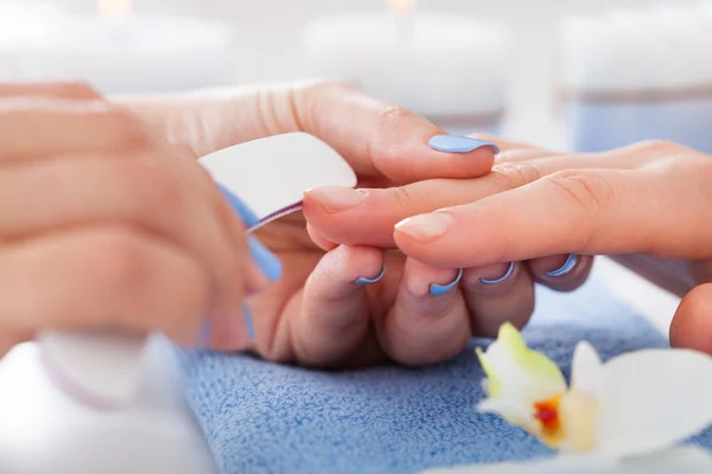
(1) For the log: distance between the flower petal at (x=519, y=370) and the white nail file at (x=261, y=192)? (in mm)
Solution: 93 mm
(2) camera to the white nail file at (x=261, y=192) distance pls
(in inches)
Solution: 13.2 in
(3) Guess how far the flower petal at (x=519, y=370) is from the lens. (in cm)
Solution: 29.5 cm
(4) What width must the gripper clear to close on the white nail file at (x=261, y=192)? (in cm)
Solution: 2.4 cm
